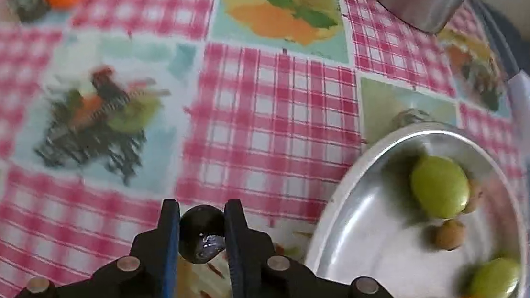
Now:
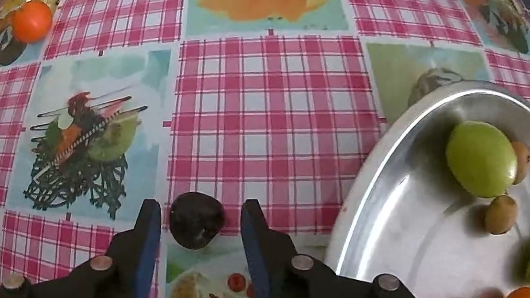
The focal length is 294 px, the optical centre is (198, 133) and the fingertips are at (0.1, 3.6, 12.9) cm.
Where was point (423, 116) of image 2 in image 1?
[396, 144]
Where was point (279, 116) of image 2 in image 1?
[282, 122]
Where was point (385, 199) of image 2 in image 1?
[358, 205]
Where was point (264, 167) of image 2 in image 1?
[265, 160]
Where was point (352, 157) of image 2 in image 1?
[336, 166]
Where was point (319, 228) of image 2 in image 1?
[304, 218]
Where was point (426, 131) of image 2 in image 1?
[397, 156]
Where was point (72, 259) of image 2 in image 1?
[80, 219]
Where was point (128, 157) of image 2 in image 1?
[147, 133]
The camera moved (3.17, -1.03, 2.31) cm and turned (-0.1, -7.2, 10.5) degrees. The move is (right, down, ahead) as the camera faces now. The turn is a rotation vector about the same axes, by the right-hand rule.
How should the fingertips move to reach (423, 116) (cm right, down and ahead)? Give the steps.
Same point in image 1: (396, 144)
Lens distortion: significant, but it mostly cancels in the depth
Corrected for the turn = (396, 144) rotated by (0.1, 7.2, -10.5) degrees = (453, 101)
Parallax in x = 453 − 423 = 30 px
Pixels from centre = 453 − 198 = 255 px
Depth = (focal length × move right − pixels from centre × move ahead) / parallax = (294 × 3.17 − 255 × 2.31) / 30 = (931.98 − 589.05) / 30 = 342.93 / 30 = 11.4 cm
Right of the camera ≈ 11.2 cm
Down from the camera ≈ -0.8 cm
Offset = (right, down, depth) − fingertips = (11.2, -0.8, 11.4) − (0.1, 3.6, 12.9) = (11.1, -4.4, -1.5) cm
Would the fingertips close on that exact spot? no
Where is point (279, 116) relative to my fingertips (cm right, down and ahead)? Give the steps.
Same point in image 1: (282, 122)
Lens distortion: small
Corrected for the turn = (282, 122) rotated by (0.1, 7.2, -10.5) degrees = (320, 102)
Parallax in x = 320 − 279 = 41 px
Pixels from centre = 320 − 198 = 122 px
Depth = (focal length × move right − pixels from centre × move ahead) / parallax = (294 × 3.17 − 122 × 2.31) / 41 = (931.98 − 281.82) / 41 = 650.16 / 41 = 15.9 cm
Right of the camera = (x − centre x) × depth / focal length = (279 − 198) × 15.9 / 294 = 4.4 cm
Down from the camera = (y − centre y) × depth / focal length = (116 − 133) × 15.9 / 294 = -0.9 cm
Offset = (right, down, depth) − fingertips = (4.4, -0.9, 15.9) − (0.1, 3.6, 12.9) = (4.3, -4.5, 3.0) cm
Would the fingertips close on that exact spot? no
